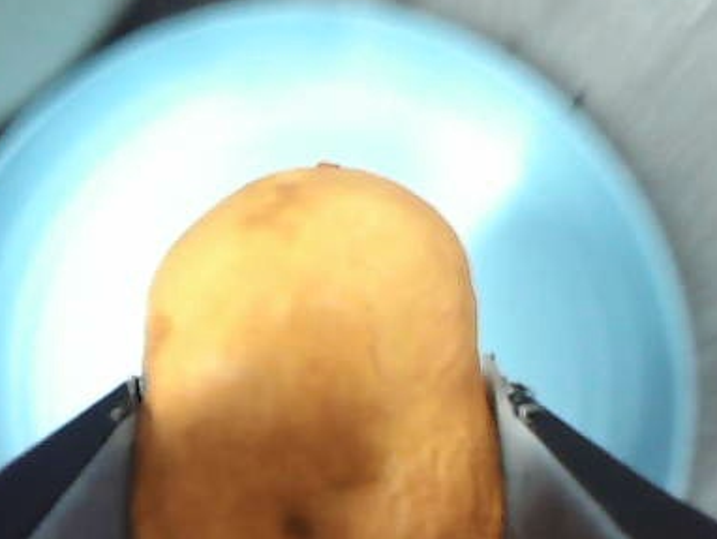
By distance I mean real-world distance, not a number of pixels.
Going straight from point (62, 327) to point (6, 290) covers 0.020 m.
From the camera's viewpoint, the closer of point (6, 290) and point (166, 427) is point (166, 427).
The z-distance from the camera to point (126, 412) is 0.114 m.
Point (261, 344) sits 0.103 m from the camera.
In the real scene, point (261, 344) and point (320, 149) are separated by 0.155 m, point to point.
